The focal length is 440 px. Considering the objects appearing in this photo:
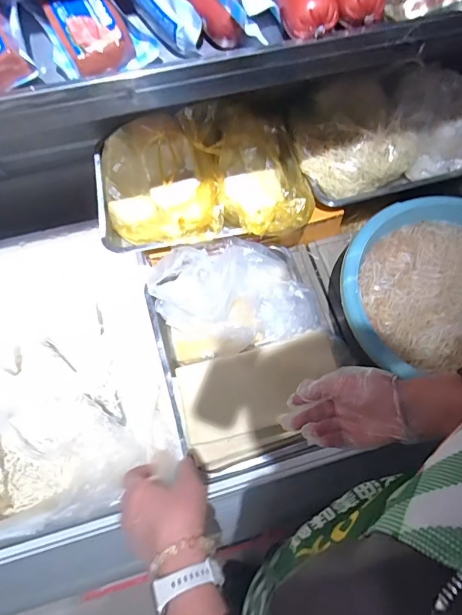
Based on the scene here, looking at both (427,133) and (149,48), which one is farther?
(427,133)

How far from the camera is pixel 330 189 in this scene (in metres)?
0.82

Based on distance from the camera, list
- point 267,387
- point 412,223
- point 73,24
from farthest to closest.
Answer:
point 412,223 → point 267,387 → point 73,24

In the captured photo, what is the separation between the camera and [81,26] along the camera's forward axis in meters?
0.46

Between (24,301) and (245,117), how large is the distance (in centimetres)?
58.9

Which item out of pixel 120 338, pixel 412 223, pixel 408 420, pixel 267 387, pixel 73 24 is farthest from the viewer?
pixel 120 338

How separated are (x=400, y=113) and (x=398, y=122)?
0.063 ft

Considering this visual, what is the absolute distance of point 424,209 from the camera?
30.36 inches

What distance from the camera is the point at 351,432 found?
18.56 inches

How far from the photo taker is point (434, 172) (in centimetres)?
84.0

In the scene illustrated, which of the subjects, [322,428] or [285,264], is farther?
[285,264]

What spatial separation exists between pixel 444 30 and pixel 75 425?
2.605 feet

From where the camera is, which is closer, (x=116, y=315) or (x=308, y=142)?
(x=308, y=142)

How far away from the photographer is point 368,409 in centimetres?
43.7

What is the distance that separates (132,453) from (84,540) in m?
0.19

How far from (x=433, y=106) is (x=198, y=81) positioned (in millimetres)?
537

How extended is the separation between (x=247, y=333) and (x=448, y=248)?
0.40 metres

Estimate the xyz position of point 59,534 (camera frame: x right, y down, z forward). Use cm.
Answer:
(-23.1, 31.0, 60.7)

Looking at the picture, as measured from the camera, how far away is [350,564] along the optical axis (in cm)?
20.1

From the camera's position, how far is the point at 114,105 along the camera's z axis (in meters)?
0.51

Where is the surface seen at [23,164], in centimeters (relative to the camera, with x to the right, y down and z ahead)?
(-42.3, -29.2, 92.6)

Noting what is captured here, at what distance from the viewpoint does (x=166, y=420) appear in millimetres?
851

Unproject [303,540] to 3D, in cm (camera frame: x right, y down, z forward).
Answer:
(8.0, 25.4, 46.5)
